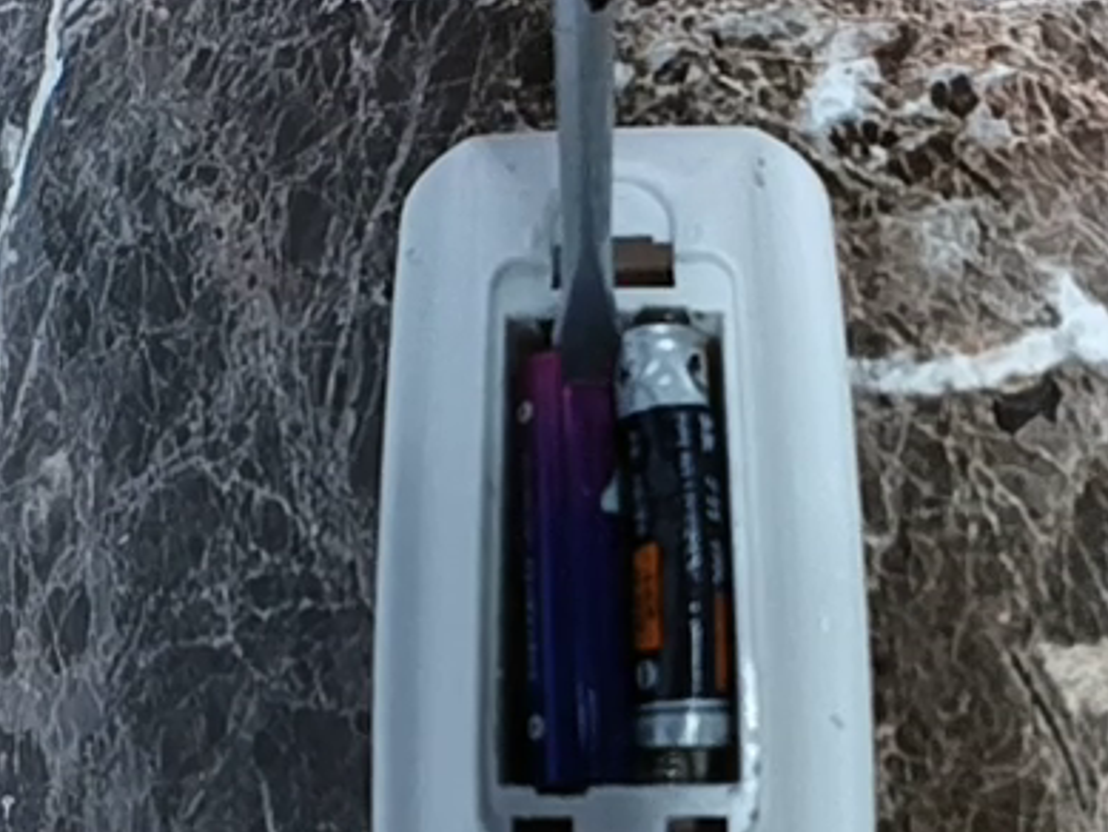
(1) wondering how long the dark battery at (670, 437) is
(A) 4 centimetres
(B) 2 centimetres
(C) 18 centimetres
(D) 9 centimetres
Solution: A
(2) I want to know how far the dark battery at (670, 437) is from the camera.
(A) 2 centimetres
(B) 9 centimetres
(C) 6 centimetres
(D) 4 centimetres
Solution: B
